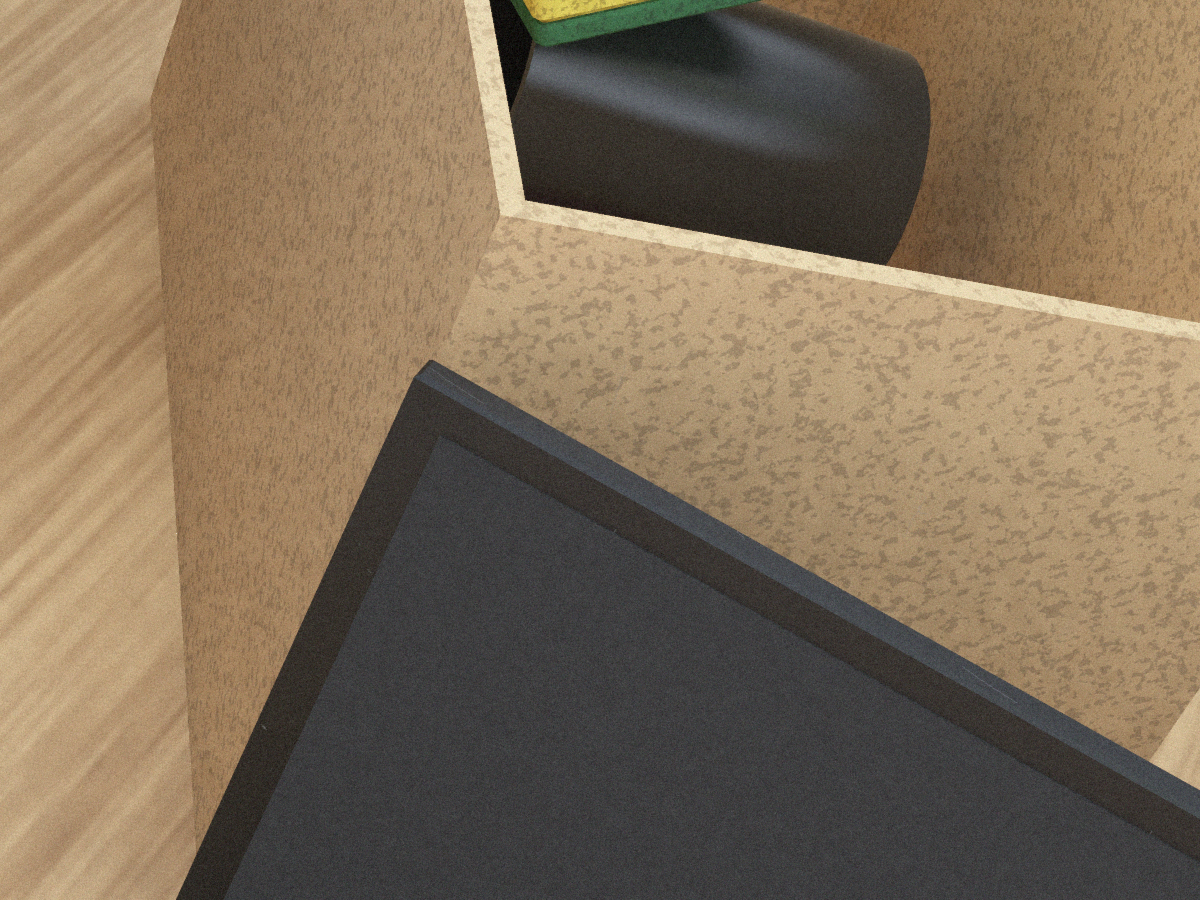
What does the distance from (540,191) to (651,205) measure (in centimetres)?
2.9

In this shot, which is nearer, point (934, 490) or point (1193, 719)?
point (934, 490)

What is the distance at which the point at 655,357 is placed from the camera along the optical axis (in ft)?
2.129

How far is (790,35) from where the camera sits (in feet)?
2.752

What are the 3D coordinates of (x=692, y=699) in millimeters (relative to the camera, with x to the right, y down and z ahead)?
(17, 46, 614)

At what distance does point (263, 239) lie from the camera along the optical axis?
80.0 cm

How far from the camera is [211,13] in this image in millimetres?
901

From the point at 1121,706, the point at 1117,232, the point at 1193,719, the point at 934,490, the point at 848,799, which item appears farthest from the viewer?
the point at 1193,719

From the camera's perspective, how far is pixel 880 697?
60.1 cm

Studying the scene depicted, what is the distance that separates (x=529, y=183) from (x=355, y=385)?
5.28 inches

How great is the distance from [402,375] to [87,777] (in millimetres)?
166

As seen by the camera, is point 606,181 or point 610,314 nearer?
point 610,314

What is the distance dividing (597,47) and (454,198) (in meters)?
0.169

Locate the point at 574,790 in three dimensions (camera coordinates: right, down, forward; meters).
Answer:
(-0.005, 0.065, 0.632)

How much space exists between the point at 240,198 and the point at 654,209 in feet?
0.342

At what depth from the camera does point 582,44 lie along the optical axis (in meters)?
0.806

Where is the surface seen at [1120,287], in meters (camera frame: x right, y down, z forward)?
(0.126, -0.039, 0.798)

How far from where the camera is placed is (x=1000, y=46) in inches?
34.73

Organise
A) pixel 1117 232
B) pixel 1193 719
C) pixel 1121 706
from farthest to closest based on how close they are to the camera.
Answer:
pixel 1193 719
pixel 1117 232
pixel 1121 706

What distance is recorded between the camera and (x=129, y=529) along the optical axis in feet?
2.754

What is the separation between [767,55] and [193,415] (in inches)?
6.80

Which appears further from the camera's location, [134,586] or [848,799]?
[134,586]

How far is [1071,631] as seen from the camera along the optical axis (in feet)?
2.380
